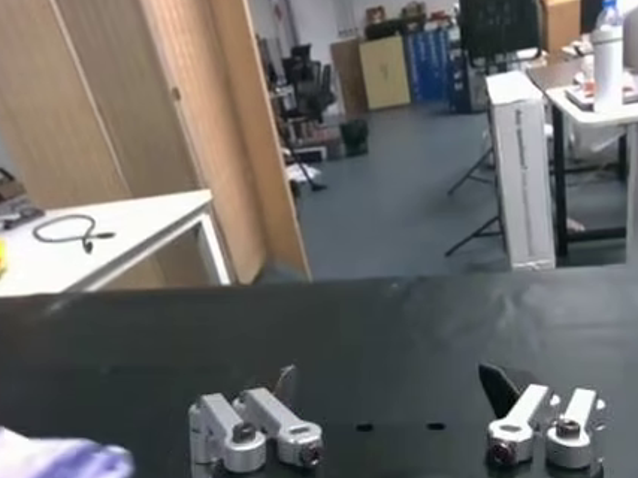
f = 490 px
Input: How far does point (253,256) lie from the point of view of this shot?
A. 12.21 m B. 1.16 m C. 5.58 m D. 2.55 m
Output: D.
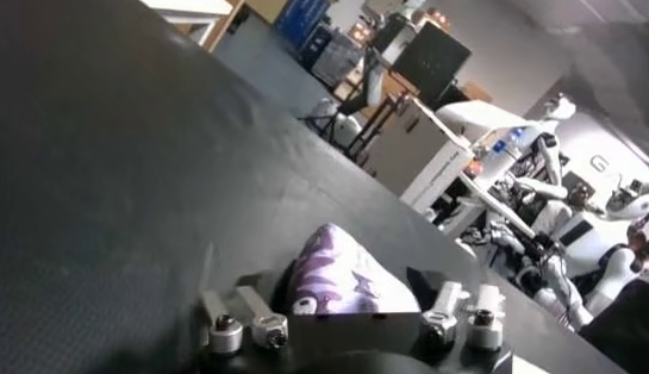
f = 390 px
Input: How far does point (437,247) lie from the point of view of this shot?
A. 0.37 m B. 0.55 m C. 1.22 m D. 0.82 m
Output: B.
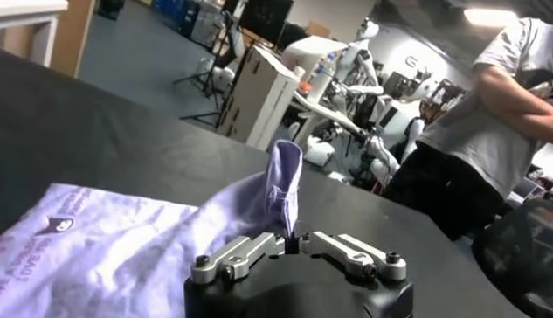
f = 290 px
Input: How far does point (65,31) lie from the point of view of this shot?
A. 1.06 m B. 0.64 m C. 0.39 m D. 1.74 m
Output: D.
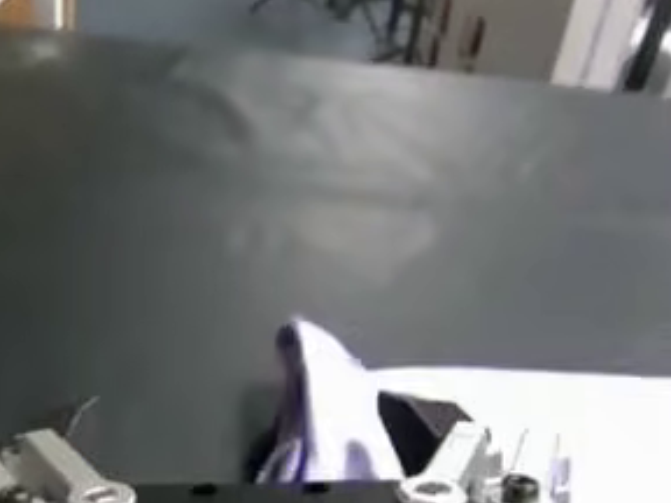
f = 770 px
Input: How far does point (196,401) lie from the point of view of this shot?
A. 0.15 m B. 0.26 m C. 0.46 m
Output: B.
